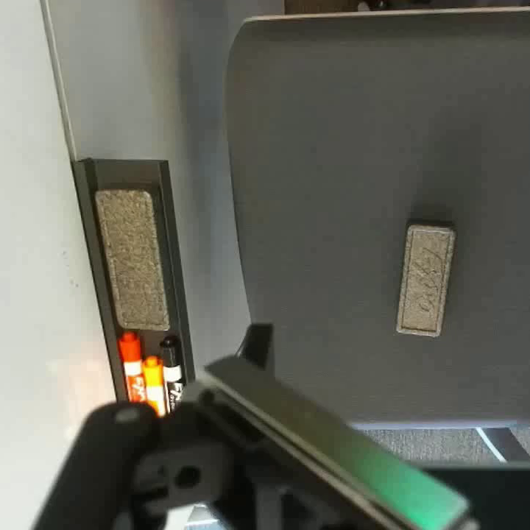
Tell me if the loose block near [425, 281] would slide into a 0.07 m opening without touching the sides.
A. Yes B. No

A.

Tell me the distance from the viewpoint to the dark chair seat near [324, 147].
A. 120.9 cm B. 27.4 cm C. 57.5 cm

C.

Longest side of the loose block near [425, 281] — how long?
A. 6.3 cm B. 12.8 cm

B.

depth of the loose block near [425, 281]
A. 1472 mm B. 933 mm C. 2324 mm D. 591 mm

D.

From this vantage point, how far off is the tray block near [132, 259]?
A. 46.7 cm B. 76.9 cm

A.

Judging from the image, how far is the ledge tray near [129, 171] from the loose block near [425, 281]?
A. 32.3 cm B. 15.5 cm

A.

